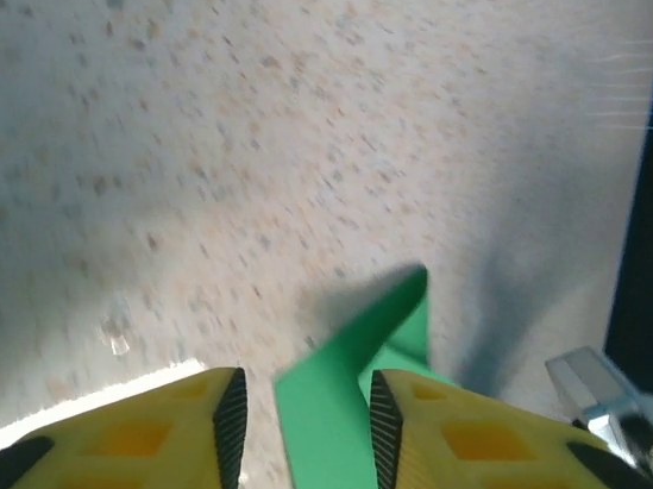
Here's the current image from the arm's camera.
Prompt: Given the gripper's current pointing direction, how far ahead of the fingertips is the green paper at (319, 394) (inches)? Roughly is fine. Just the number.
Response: 2

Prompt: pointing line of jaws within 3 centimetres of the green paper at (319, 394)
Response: No.

